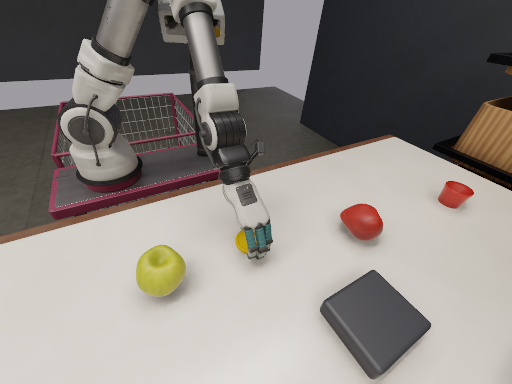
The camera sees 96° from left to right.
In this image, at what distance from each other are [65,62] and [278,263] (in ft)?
18.42

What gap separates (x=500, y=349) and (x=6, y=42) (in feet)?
19.98

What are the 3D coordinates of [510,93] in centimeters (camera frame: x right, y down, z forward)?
(169.2, -65.5, 152.1)

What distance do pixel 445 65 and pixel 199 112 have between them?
7.294 ft

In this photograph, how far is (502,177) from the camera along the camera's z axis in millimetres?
914

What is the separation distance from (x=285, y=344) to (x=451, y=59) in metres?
2.34

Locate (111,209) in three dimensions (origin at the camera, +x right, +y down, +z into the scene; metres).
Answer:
(-0.369, 0.045, 0.584)

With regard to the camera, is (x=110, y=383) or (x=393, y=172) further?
(x=393, y=172)

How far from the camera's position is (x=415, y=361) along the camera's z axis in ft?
1.20

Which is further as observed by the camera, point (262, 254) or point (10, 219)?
point (10, 219)

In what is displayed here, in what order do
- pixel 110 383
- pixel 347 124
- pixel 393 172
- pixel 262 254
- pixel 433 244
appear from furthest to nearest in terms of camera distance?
pixel 347 124, pixel 393 172, pixel 433 244, pixel 262 254, pixel 110 383

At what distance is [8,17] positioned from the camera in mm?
3522

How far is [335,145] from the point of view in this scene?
2.91 metres

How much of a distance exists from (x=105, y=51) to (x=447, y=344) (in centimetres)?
86.0

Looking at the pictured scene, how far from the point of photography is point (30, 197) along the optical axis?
1.82 metres

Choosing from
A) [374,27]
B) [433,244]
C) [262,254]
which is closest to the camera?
[262,254]

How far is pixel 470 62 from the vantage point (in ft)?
5.40

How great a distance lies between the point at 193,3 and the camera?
38.8cm

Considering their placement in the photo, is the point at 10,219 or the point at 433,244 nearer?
the point at 433,244

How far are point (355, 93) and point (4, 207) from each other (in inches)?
129.65

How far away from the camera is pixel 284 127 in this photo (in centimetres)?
323.9

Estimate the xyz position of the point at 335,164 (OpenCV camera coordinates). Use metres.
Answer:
(0.287, -0.099, 0.826)

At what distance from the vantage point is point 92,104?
0.54 meters
